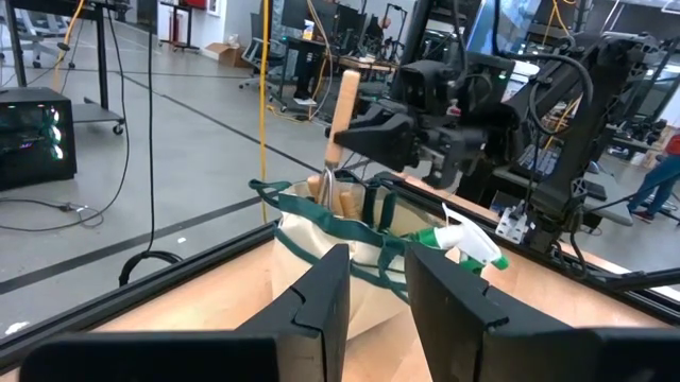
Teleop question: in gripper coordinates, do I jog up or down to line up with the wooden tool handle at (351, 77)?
Up.

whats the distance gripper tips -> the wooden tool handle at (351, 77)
Roughly 251 mm.

